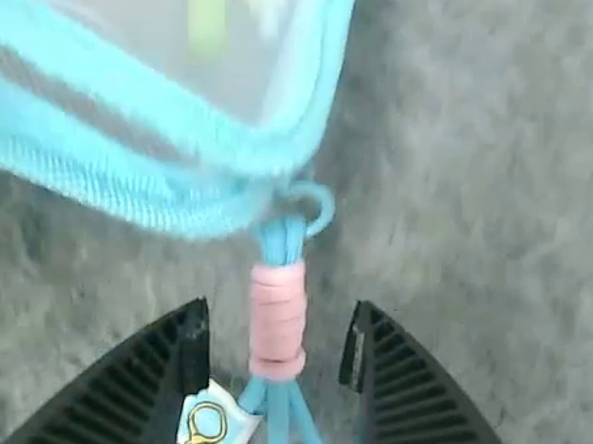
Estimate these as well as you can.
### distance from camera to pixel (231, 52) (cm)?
Approximately 18.8 cm.

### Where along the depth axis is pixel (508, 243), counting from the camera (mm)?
Approximately 202 mm.

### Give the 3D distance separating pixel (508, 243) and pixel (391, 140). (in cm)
Approximately 5.2 cm.

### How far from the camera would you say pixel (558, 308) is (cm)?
Approximately 20.1 cm.

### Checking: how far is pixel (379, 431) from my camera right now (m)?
Approximately 0.093 m.

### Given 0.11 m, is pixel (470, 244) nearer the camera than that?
No.

